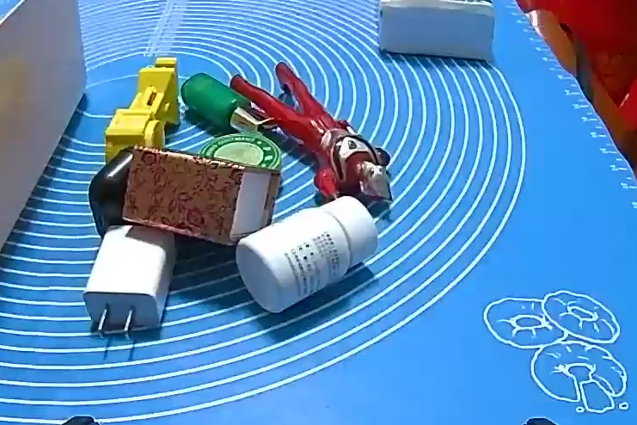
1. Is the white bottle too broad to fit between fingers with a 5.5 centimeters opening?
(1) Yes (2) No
2
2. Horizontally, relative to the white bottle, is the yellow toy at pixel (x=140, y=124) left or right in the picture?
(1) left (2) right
1
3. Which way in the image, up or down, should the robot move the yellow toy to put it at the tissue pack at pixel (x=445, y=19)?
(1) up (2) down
1
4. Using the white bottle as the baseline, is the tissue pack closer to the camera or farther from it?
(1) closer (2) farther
2
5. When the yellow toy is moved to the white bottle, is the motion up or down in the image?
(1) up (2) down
2
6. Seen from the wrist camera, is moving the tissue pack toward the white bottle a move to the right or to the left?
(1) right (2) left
2
